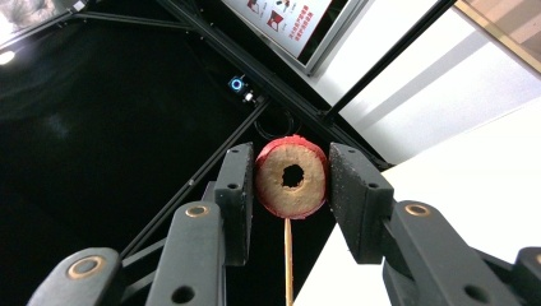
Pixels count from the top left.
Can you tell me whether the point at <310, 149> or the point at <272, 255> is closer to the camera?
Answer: point at <310, 149>
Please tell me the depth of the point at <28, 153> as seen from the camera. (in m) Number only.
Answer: 1.21
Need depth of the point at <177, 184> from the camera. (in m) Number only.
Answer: 1.41
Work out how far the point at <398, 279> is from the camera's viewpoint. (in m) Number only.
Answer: 0.07
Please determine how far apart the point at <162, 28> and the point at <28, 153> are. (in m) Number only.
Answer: 0.90
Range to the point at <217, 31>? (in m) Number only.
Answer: 1.61
